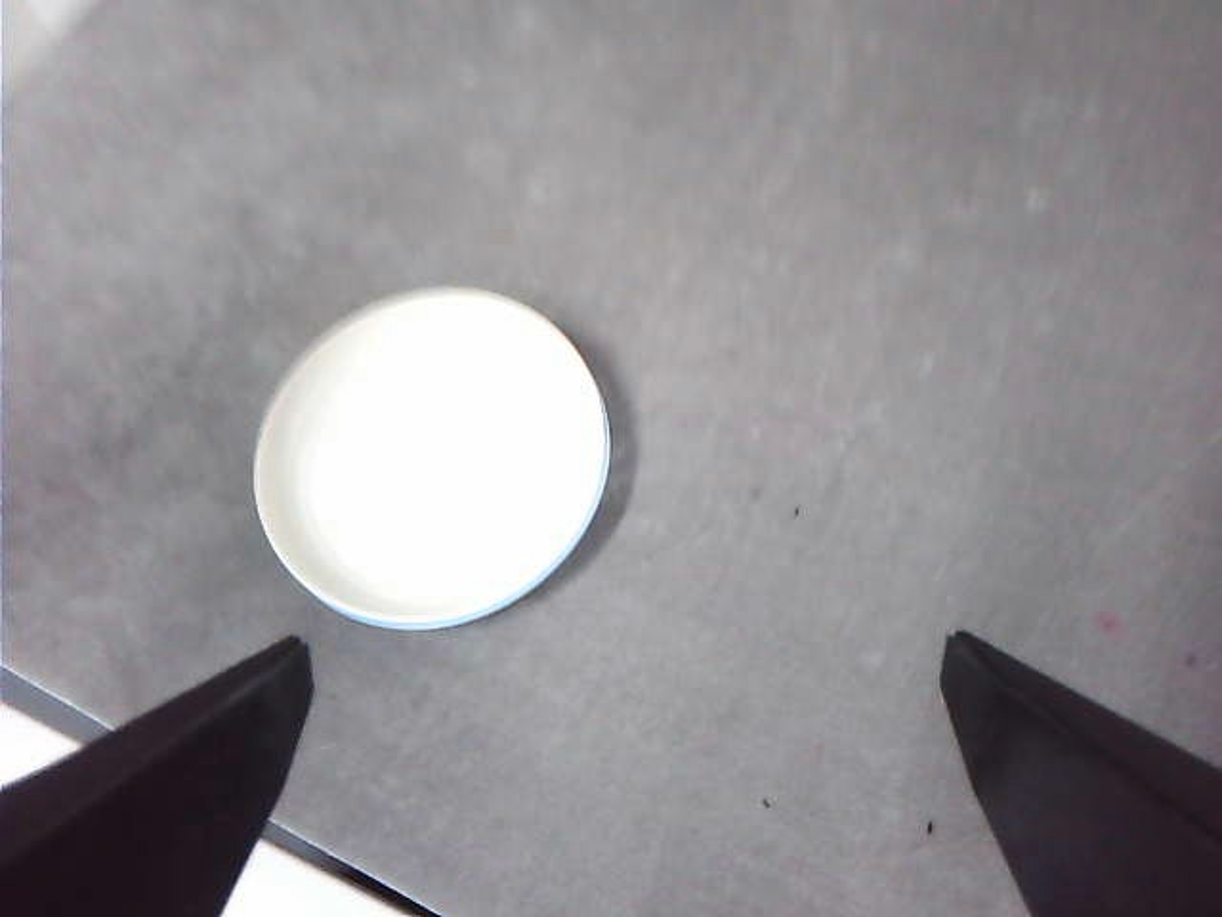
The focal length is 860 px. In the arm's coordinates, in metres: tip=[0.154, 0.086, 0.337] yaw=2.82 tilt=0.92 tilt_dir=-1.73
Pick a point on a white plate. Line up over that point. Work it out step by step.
White plate: pixel (434, 447)
Spot straight below the gripper: (767, 871)
Gap right in the image ~ -0.175 m
Gap up in the image ~ 0.225 m
Image right, in the arm's axes = (cos(yaw), sin(yaw)) = (cos(2.82), sin(2.82)) = (-0.949, 0.316)
Image up, in the arm's axes = (-sin(yaw), cos(yaw)) = (-0.316, -0.949)
Move = gap right * image right + gap up * image up = -0.175 * (-0.949, 0.316) + 0.225 * (-0.316, -0.949) = (0.095, -0.269) m
Target = tip + move = (0.154, 0.086) + (0.095, -0.269) = (0.249, -0.183) m
Distance to move = sqrt(0.095**2 + (-0.269)**2) = 0.285 m
Already lined up (within 0.02 m)? 0.285 >= 0.02, so no
